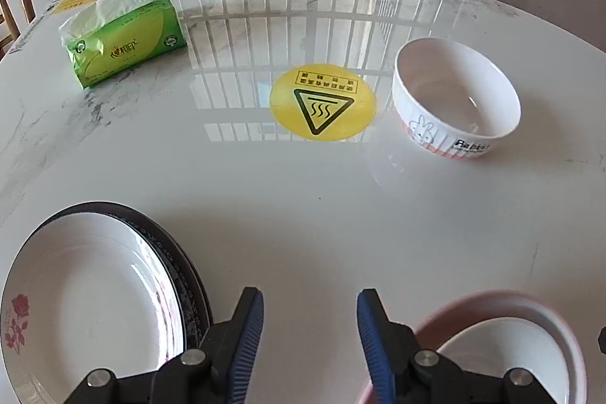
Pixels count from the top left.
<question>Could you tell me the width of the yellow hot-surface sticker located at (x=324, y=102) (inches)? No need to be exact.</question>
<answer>4 inches</answer>
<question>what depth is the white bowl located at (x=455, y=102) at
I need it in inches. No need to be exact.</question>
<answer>11 inches</answer>
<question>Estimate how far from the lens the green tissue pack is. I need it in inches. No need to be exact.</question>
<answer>10 inches</answer>
